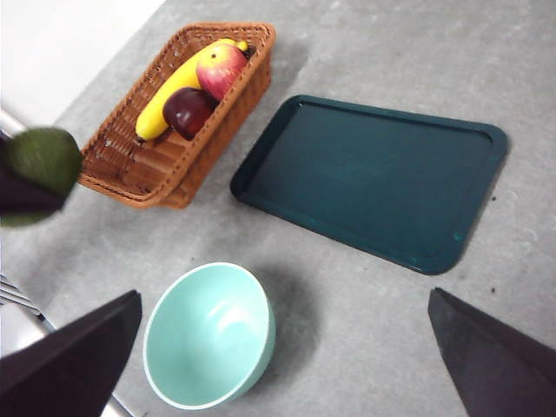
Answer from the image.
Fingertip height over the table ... 0.228 m
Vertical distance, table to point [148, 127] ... 0.047 m
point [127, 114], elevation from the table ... 0.051 m
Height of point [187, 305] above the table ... 0.030 m
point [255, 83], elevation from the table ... 0.033 m
